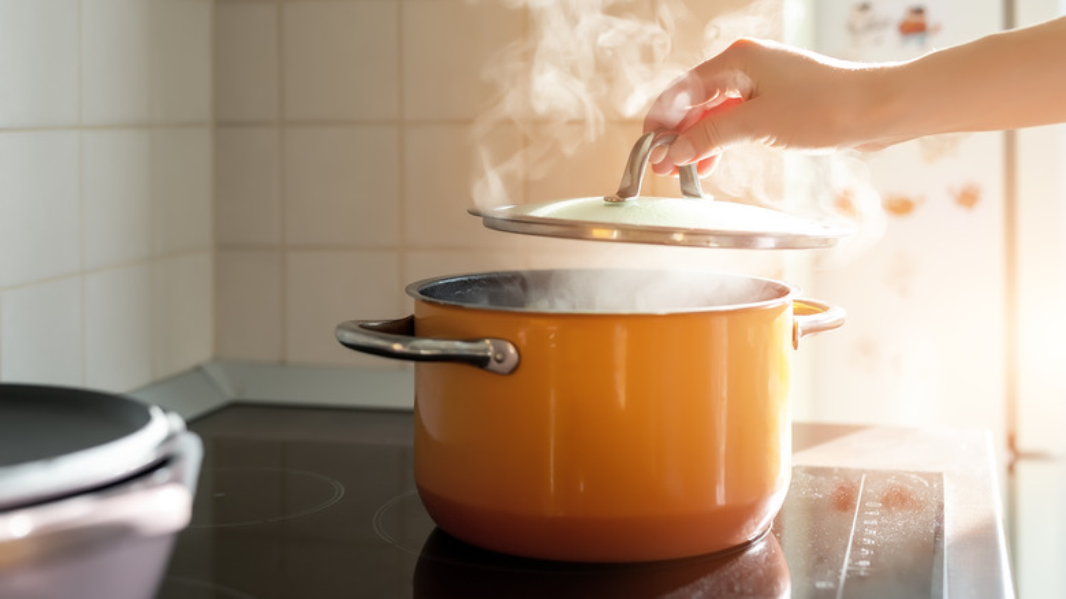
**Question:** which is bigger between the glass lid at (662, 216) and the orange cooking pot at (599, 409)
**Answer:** the orange cooking pot

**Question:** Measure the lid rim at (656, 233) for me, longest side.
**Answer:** 24.1 centimeters

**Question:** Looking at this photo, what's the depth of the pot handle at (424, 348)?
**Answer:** 112.8 centimeters

